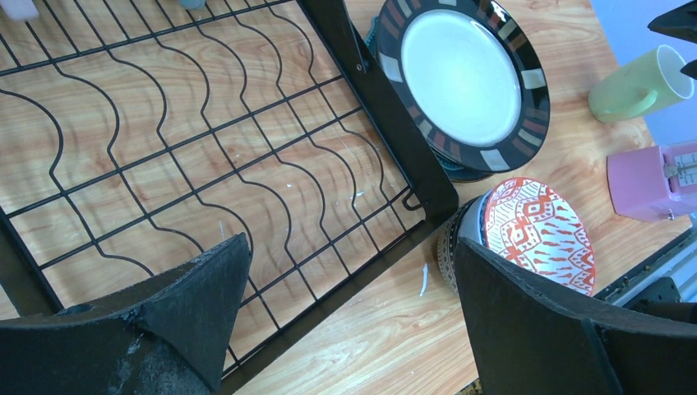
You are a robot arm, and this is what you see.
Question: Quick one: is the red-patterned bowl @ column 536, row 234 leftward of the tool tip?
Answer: no

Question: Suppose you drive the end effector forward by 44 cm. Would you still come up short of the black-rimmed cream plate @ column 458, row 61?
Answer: no

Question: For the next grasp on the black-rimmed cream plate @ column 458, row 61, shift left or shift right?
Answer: right

